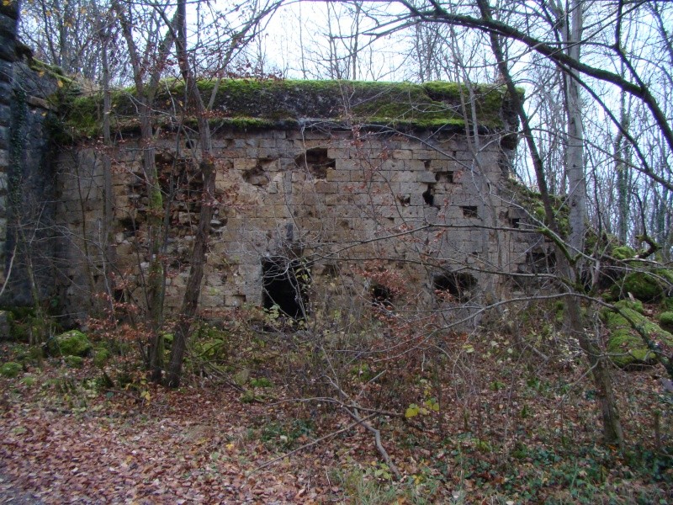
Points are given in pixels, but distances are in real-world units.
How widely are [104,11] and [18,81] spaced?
2.70 meters

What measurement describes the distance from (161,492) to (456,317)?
10.7ft

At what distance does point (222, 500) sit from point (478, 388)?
99.2 inches

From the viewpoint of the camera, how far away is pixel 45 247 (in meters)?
9.51

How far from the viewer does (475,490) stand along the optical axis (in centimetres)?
438

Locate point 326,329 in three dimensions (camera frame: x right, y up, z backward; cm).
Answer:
(-11, -85, -615)

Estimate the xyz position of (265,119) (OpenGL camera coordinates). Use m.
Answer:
(-1.15, 2.15, -9.03)

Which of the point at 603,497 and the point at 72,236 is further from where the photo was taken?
the point at 72,236

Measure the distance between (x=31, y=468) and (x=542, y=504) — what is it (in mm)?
4017

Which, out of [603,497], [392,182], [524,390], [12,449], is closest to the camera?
[603,497]

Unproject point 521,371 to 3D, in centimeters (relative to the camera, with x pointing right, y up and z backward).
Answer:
(201, -129, -602)

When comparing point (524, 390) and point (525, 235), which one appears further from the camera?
point (525, 235)

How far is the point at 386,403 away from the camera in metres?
5.54

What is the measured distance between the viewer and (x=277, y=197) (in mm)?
8984

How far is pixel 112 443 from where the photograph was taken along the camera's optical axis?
5.11m

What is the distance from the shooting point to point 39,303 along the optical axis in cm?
829

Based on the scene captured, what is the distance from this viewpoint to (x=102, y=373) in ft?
22.3

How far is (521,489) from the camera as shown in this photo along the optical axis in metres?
4.34

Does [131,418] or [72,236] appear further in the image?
[72,236]

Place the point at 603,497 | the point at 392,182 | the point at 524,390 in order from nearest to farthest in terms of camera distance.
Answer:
the point at 603,497, the point at 524,390, the point at 392,182

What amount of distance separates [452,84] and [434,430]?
246 inches

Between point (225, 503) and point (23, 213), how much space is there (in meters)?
6.57

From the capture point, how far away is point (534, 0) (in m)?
4.71
